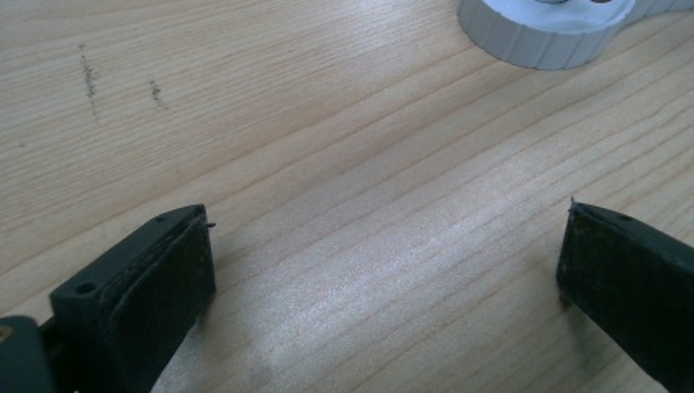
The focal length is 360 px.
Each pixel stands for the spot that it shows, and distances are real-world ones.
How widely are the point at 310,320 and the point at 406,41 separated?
4.20 inches

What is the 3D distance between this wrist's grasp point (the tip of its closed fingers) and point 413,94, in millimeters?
47

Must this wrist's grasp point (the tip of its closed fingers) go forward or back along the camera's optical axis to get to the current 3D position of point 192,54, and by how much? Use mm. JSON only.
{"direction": "forward", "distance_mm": 21}

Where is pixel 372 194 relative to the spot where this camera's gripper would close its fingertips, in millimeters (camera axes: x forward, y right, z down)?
(-6, -2, -8)

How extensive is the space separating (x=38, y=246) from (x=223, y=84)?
7.5 centimetres

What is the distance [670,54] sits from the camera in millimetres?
132

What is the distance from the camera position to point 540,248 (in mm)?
99

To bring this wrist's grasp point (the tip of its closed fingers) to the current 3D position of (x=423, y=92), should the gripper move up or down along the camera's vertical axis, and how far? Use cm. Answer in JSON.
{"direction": "up", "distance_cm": 4.4}

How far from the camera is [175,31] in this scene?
0.460 feet

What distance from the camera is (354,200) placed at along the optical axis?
0.349 ft

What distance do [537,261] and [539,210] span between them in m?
0.016

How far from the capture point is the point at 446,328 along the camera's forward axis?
90 millimetres

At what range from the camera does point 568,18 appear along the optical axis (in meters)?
0.121

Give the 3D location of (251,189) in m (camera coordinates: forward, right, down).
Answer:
(0.109, -0.029, -0.002)

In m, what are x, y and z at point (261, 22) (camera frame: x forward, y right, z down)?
(0.142, -0.035, -0.070)

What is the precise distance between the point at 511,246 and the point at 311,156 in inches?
2.56

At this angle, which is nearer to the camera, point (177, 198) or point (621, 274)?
point (621, 274)

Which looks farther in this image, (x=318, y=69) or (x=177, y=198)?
(x=318, y=69)

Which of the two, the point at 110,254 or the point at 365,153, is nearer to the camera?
the point at 110,254

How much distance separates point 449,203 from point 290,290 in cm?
5.2

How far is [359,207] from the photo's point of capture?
0.105 meters

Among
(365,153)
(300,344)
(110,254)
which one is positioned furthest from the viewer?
(365,153)

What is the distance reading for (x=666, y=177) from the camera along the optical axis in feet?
0.356

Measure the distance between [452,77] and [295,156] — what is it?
6.4 cm

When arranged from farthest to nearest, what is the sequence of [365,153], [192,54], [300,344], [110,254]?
1. [192,54]
2. [365,153]
3. [300,344]
4. [110,254]

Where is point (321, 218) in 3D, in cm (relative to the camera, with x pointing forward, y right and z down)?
(10.4, -0.8, 0.6)

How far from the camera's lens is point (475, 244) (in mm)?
100
